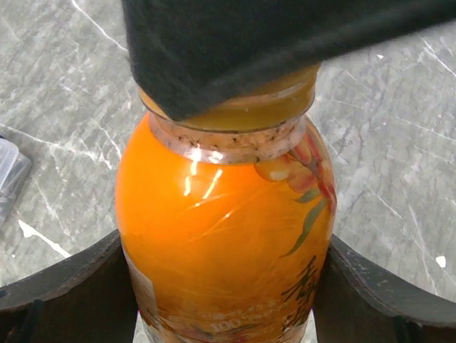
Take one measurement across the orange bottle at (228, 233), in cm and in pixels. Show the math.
Physical size ≈ 5.4 cm
Opposite edges: (125, 248), (332, 218)
Size in the image = √((332 - 125)² + (248 - 218)²) = 209 px
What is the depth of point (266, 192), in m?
0.08
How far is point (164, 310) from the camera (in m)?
0.10
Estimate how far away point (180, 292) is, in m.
0.10
